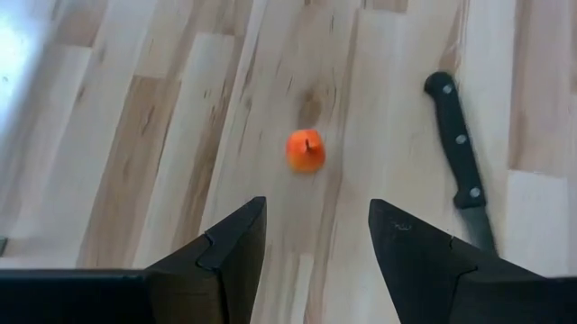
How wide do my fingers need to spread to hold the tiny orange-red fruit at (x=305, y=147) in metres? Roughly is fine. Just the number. 0.03
